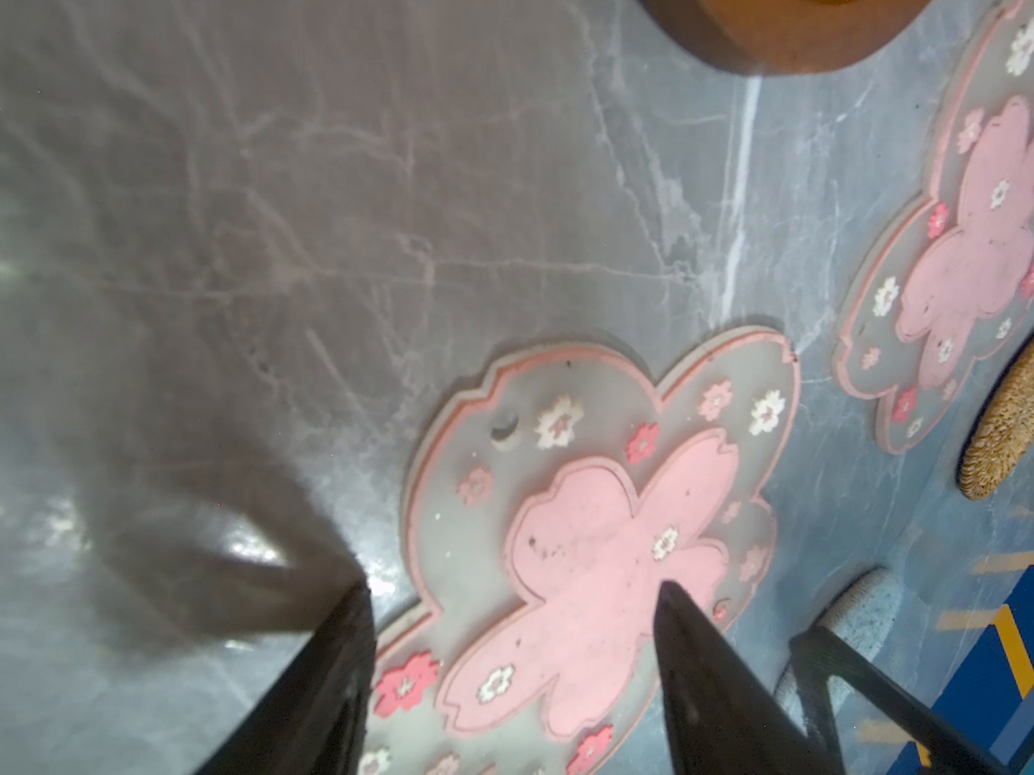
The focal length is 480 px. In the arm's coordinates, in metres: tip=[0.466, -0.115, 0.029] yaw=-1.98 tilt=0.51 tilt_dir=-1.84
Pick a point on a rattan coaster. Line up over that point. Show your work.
Rattan coaster: at (1022, 402)
Where the gripper would land: (479, 561)
Offset right in the picture ≈ 0.321 m
Offset up in the picture ≈ -0.049 m (measured in the arm's xy plane; from this camera angle, the point appears above the landing spot)
Picture right, in the arm's axes = (cos(yaw), sin(yaw)) = (cos(-1.98), sin(-1.98)) = (-0.398, -0.917)
Picture up, in the arm's axes = (-sin(yaw), cos(yaw)) = (0.917, -0.398)
Move = offset right × picture right + offset up × picture up = 0.321 × (-0.398, -0.917) + (-0.049) × (0.917, -0.398) = (-0.173, -0.275) m
Goal = tip + move = (0.466, -0.115) + (-0.173, -0.275) = (0.293, -0.390) m
Distance to move = √((-0.173)² + (-0.275)²) = 0.325 m
Already lined up (within 0.02 m)? 0.325 ≥ 0.02, so no
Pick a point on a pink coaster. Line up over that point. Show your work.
Pink coaster: at (956, 270)
Where the gripper would land: (479, 561)
Offset right in the picture ≈ 0.186 m
Offset up in the picture ≈ 0.037 m
Picture right, in the arm's axes = (cos(yaw), sin(yaw)) = (cos(-1.98), sin(-1.98)) = (-0.398, -0.917)
Picture up, in the arm's axes = (-sin(yaw), cos(yaw)) = (0.917, -0.398)
Move = offset right × picture right + offset up × picture up = 0.186 × (-0.398, -0.917) + 0.037 × (0.917, -0.398) = (-0.040, -0.185) m
Goal = tip + move = (0.466, -0.115) + (-0.040, -0.185) = (0.426, -0.300) m
Distance to move = √((-0.040)² + (-0.185)²) = 0.189 m
Already lined up (within 0.02 m)? 0.189 ≥ 0.02, so no
